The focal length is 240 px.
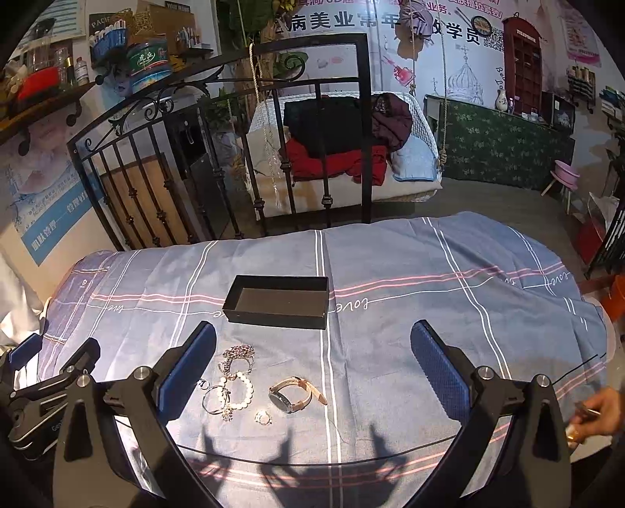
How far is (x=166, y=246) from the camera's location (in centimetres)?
97.2

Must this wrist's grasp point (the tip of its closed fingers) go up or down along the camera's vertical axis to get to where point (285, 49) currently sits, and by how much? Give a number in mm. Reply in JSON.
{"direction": "up", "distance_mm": 549}

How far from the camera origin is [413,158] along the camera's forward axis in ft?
3.80

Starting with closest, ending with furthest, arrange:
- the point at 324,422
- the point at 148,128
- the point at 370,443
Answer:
the point at 370,443 → the point at 324,422 → the point at 148,128

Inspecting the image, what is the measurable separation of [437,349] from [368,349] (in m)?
0.32

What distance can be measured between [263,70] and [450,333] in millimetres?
2008

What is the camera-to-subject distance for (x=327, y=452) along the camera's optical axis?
0.24 metres

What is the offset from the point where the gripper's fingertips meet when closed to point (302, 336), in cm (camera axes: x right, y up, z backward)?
(-1.9, -11.5, -28.6)

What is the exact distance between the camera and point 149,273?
0.58 meters

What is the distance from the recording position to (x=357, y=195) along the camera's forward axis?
122.3cm

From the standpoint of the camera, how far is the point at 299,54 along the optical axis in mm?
1658

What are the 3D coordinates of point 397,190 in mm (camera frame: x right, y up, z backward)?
(443, 324, -1156)

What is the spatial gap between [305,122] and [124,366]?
4.408 ft

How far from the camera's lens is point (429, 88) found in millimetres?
1720

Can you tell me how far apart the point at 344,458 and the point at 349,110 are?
1.52m

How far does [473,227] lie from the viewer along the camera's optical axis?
547mm

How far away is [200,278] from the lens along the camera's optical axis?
54.2 cm

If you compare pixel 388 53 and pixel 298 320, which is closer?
pixel 298 320

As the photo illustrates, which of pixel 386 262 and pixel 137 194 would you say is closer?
pixel 386 262

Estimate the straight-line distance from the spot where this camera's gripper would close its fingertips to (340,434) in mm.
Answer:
261

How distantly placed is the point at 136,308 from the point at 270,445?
46.9cm

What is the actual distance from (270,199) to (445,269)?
1004mm

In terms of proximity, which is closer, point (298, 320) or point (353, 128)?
point (298, 320)

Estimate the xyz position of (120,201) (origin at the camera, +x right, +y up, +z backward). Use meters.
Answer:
(-0.864, 0.234, -0.810)

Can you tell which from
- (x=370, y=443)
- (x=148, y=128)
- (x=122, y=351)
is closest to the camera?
(x=370, y=443)

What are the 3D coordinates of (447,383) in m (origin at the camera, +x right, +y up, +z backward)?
(0.051, -0.049, -0.069)

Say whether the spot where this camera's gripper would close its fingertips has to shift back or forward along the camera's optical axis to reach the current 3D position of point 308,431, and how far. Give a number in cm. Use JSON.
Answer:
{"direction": "forward", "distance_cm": 14.5}
